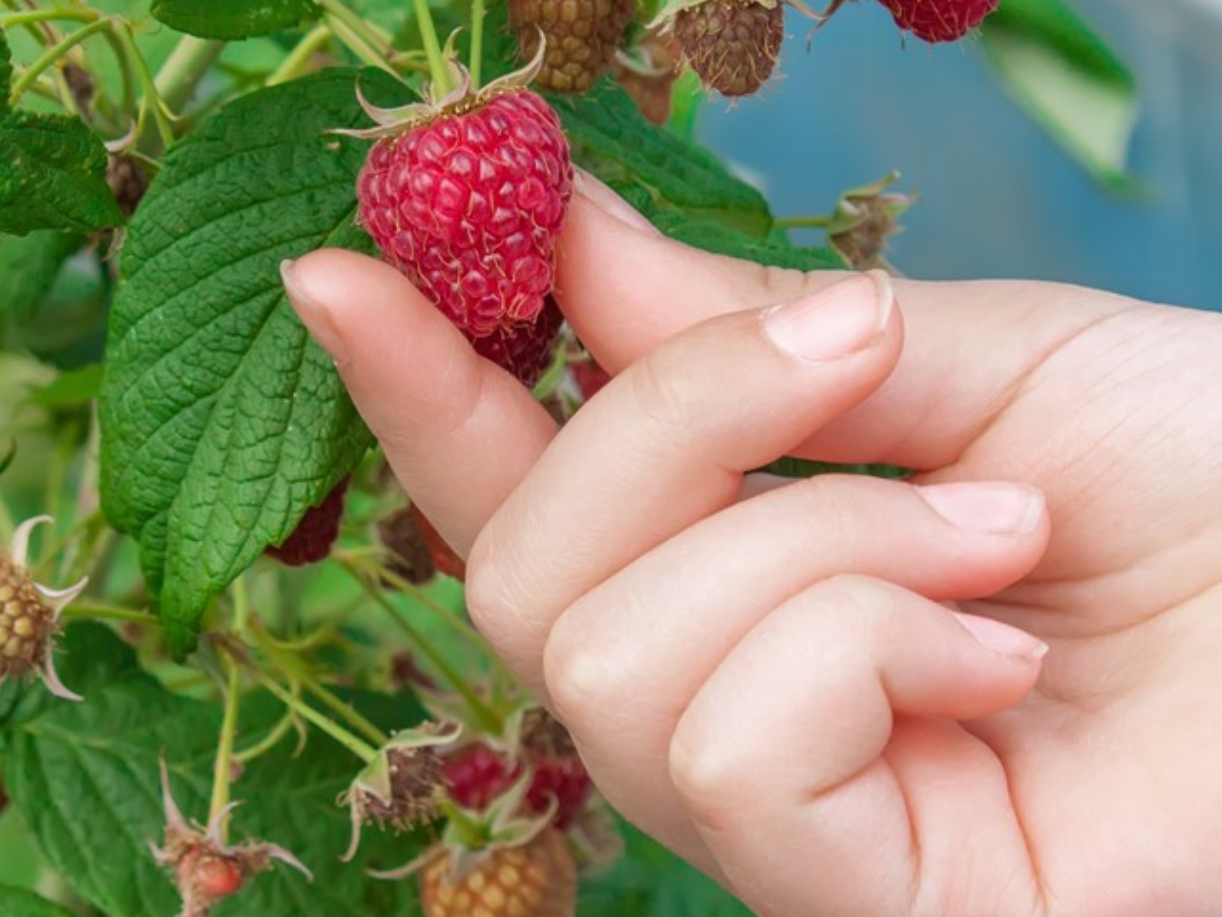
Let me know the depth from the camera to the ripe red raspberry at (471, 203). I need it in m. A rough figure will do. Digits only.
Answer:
0.31
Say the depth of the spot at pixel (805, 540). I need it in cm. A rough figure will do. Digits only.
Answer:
32
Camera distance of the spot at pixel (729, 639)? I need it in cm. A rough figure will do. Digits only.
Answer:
32
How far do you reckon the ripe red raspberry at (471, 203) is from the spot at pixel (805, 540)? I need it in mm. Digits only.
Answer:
48
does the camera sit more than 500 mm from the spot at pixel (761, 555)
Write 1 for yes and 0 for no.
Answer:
0
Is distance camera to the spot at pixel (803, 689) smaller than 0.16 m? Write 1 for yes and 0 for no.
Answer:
0
